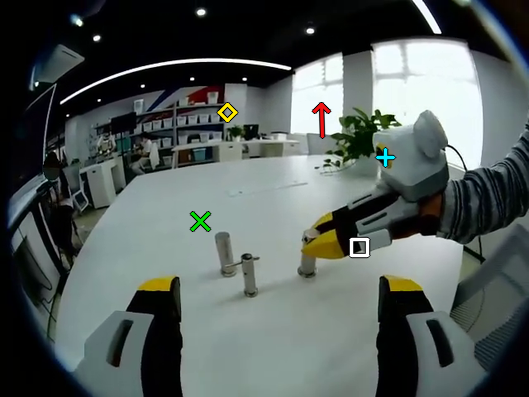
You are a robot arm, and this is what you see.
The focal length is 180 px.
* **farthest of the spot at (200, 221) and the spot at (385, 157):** spot at (200, 221)
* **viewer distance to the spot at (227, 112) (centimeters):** 484.1
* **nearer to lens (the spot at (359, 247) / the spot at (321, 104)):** spot at (359, 247)
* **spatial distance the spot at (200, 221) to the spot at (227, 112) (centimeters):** 547.0
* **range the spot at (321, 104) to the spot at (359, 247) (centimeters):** 397.8
